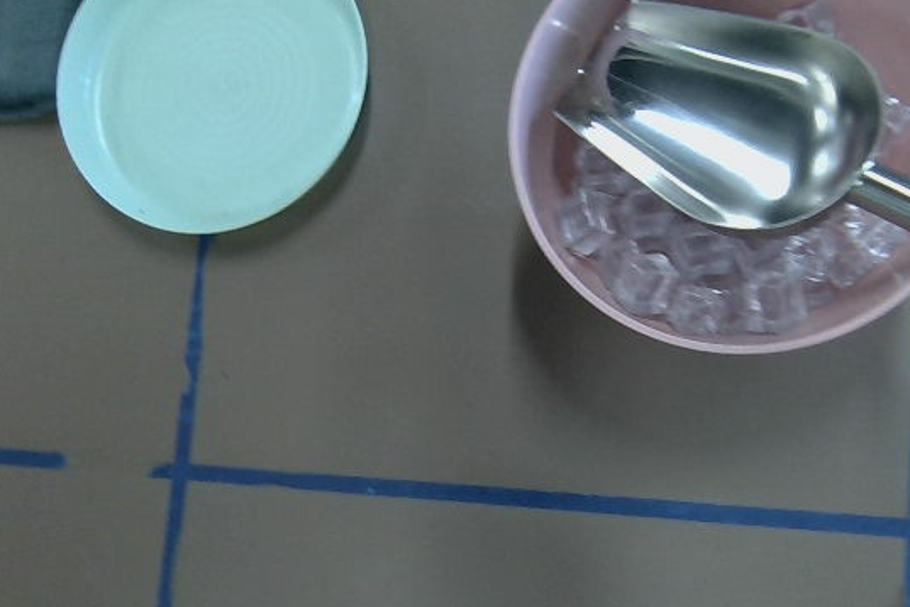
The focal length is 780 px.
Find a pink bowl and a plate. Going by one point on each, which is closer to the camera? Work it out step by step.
Pink bowl: pixel (898, 16), depth ≈ 35.2 cm
Plate: pixel (214, 78), depth ≈ 46.3 cm
Depths: 35.2 < 46.3
Closer to the camera: pink bowl
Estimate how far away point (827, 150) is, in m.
0.272
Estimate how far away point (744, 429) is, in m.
0.414
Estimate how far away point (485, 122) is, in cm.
44.4
